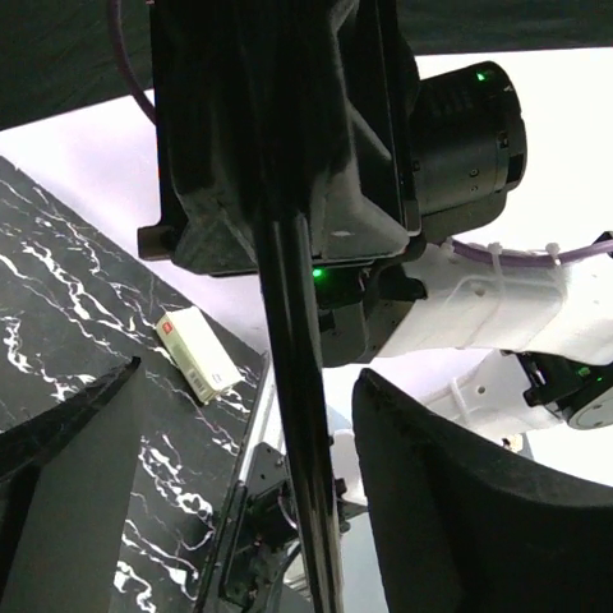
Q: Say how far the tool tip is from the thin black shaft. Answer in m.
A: 0.065 meters.
